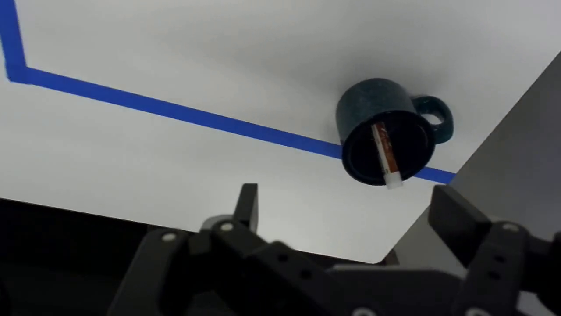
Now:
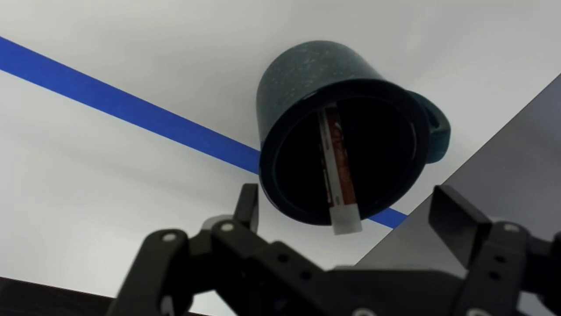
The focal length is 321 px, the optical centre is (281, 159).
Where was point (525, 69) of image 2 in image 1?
[521, 64]
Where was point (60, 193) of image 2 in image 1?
[237, 185]
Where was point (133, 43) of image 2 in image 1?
[269, 104]
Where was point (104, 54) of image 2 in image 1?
[255, 112]
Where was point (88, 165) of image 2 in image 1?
[250, 168]
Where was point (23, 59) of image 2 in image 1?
[219, 122]
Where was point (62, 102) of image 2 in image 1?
[236, 138]
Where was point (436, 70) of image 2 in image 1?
[452, 79]
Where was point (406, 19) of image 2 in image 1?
[421, 57]
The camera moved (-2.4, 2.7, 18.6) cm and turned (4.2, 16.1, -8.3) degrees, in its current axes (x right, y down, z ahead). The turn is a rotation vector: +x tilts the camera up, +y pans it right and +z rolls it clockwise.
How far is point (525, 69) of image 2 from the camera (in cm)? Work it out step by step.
In image 1: (521, 64)
Lens distortion: small
Corrected for the turn = (521, 64) rotated by (-4.2, -16.1, 8.3) degrees = (408, 125)
Shift in x = 408 - 525 = -117 px
Pixels from centre = 408 - 281 = 127 px
Depth = (focal length · move right - pixels from centre · move ahead) / shift = (321 · (-2.4) - 127 · 18.6) / (-117) = (-770.4 - 2362.2) / (-117) = -3132.6 / (-117) = 26.8 cm
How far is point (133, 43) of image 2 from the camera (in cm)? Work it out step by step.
In image 1: (269, 104)
Lens distortion: small
Corrected for the turn = (269, 104) rotated by (-4.2, -16.1, 8.3) degrees = (183, 118)
Shift in y = 118 - 43 = 75 px
Pixels from centre = 118 - 159 = -41 px
Depth = (focal length · move down - pixels from centre · move ahead) / shift = (321 · 2.7 - (-41) · 18.6) / 75 = (866.7 - (-762.6)) / 75 = 1629.3 / 75 = 21.7 cm
